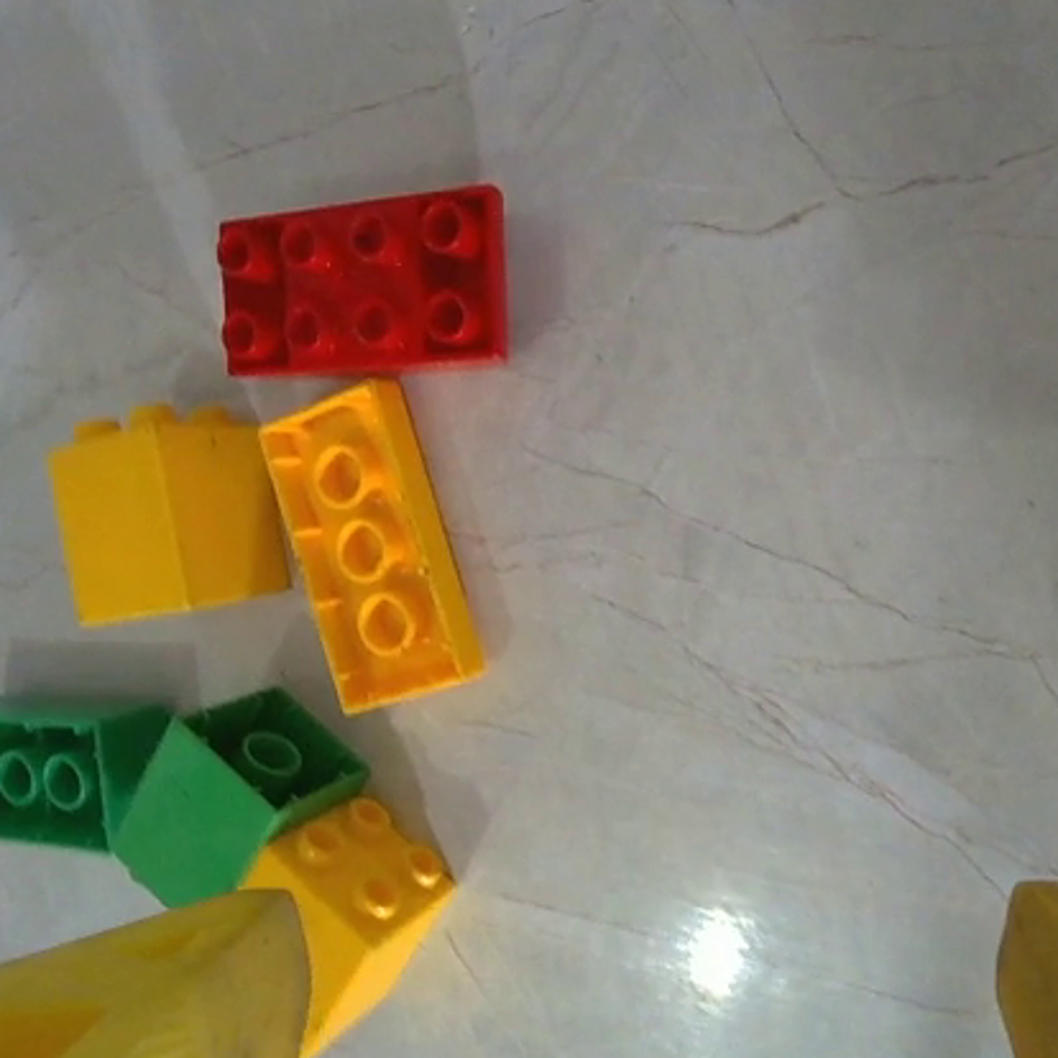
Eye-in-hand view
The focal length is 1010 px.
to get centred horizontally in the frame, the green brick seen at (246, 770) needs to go right.
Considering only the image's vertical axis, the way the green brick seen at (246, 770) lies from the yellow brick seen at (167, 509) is down.
